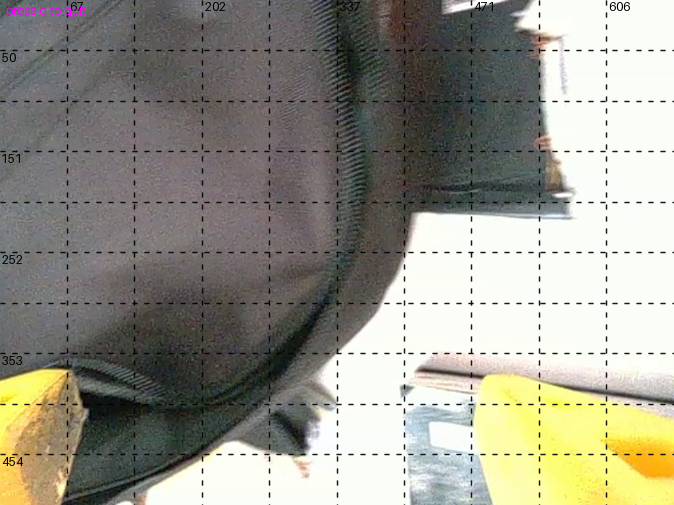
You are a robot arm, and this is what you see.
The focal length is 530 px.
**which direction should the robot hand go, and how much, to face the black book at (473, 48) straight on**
7.7 centimetres right / 3.7 centimetres up.

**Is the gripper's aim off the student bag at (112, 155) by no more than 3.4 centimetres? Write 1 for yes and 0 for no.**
0

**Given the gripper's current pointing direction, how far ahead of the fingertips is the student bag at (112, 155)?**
16.4 centimetres.

